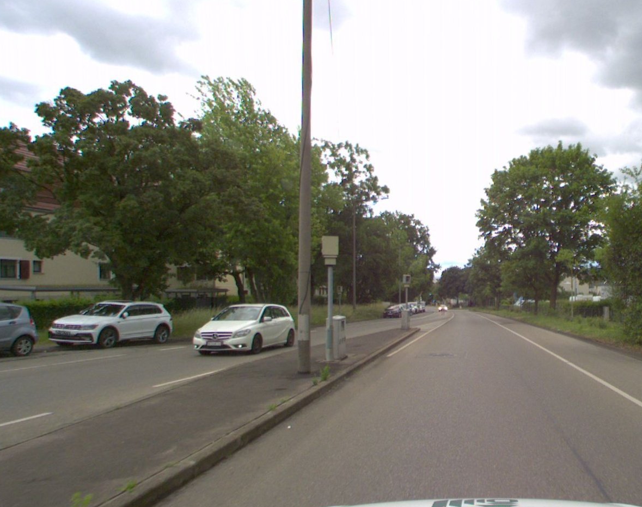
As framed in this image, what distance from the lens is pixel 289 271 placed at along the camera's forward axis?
132 ft

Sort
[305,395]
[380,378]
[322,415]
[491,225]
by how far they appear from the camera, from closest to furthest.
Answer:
[322,415]
[305,395]
[380,378]
[491,225]

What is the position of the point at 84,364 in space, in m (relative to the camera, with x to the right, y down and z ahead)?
(-5.67, 2.86, 15.41)

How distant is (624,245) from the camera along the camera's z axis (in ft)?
46.2

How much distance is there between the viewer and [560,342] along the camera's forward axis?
17.4m

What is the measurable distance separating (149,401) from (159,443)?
2.85 meters

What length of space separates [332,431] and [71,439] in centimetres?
266

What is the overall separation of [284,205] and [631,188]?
3091 centimetres

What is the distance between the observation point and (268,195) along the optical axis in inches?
1453

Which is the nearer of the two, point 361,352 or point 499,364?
point 499,364

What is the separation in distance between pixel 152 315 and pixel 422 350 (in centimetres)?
1176

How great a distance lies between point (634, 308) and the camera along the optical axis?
13.9 meters

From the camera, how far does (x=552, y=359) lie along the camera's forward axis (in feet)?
40.4

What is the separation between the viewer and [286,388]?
8.94 meters

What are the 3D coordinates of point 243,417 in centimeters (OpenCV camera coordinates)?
(-87, 199, 684)

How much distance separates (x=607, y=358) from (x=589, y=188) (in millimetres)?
27559

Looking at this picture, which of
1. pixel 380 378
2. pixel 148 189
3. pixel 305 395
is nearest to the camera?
pixel 305 395

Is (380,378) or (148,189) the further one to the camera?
(148,189)

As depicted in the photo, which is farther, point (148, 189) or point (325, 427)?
point (148, 189)

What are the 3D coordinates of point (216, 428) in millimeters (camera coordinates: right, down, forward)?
(-1066, 1911, 6194)

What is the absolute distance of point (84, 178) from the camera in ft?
78.6

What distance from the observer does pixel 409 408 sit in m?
7.36

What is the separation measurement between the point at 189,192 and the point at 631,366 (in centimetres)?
1956
